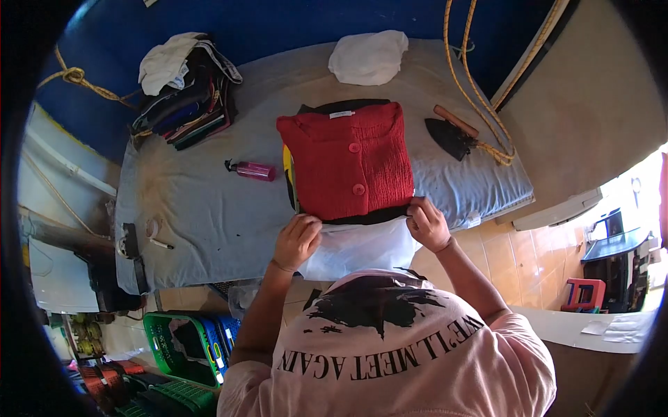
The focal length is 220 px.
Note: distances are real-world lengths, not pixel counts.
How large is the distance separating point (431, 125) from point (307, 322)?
0.739 m

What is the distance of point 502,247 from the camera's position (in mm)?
1293

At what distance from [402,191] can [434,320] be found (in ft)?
0.812

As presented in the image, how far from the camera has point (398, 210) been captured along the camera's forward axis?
414 mm

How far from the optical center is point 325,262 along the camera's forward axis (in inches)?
21.40

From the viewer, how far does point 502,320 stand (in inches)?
9.07

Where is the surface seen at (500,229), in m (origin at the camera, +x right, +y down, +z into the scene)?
(1.171, 0.231, 1.328)

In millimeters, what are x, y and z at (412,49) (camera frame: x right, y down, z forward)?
(329, -760, 854)

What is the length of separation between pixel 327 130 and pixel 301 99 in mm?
404

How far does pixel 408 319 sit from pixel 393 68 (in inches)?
34.73

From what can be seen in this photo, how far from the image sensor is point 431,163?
66.8cm

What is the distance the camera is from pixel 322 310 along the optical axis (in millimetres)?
249

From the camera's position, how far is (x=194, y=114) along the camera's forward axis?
558 millimetres

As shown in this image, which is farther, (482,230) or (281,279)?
(482,230)

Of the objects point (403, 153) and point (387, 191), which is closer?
point (387, 191)

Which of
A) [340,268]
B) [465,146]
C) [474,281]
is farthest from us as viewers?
[465,146]

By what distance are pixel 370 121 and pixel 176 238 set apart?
0.756 m

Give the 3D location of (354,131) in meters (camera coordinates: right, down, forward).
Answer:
(0.015, -0.140, 0.426)

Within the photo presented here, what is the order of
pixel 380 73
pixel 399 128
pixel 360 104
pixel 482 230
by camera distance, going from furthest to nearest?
1. pixel 482 230
2. pixel 380 73
3. pixel 360 104
4. pixel 399 128

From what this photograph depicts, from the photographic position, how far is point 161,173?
65.1 centimetres

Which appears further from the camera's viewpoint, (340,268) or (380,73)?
(380,73)

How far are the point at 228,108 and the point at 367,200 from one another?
717 millimetres

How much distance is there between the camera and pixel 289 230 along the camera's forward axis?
38.6 cm
